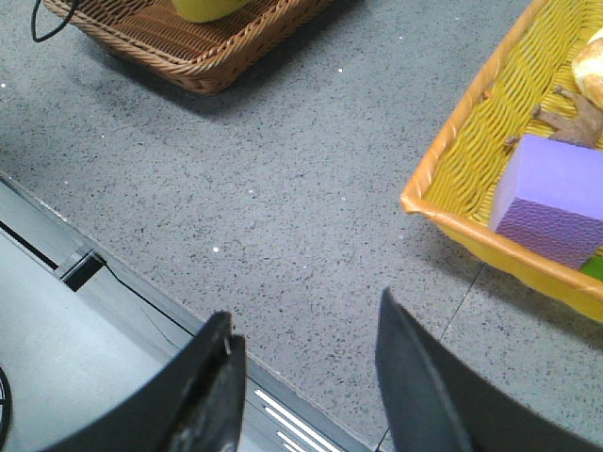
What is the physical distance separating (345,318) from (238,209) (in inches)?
5.14

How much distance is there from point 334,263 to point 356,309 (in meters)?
0.041

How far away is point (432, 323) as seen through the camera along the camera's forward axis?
32.2 centimetres

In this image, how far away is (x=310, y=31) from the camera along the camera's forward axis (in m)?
0.531

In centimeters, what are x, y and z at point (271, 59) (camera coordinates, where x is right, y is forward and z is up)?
(-2.9, 50.5, 16.9)

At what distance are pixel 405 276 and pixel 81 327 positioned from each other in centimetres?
119.1

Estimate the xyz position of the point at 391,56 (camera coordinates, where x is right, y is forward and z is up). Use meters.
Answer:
(0.099, 0.498, 0.170)

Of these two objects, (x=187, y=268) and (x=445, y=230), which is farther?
(x=187, y=268)

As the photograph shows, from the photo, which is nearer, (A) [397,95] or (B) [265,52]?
(A) [397,95]

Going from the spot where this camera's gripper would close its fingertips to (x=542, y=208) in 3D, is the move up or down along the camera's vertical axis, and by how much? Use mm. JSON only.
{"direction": "up", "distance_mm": 36}

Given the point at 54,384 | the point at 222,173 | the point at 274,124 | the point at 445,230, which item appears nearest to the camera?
the point at 445,230

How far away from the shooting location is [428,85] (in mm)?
467

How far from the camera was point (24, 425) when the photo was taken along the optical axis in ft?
3.761

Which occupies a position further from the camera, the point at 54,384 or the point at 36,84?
the point at 54,384

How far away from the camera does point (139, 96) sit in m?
0.486

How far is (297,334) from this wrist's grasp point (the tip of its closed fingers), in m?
0.214

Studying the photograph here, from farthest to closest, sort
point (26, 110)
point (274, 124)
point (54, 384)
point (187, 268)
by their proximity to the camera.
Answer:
point (54, 384)
point (26, 110)
point (274, 124)
point (187, 268)

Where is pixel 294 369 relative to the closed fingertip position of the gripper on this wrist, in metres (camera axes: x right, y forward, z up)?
(-0.006, 0.193, -0.071)

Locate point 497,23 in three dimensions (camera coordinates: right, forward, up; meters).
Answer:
(0.221, 0.519, 0.213)

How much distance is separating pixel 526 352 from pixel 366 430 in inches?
4.61

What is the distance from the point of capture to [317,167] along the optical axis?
413 mm

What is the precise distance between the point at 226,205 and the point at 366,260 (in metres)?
0.127

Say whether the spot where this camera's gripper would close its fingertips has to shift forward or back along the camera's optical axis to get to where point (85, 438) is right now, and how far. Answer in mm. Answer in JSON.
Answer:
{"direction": "back", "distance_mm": 51}

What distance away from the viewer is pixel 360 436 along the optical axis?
28.4 cm

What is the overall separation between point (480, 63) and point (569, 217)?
0.838 ft

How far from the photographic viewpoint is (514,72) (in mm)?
400

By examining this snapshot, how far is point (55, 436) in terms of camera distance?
1127mm
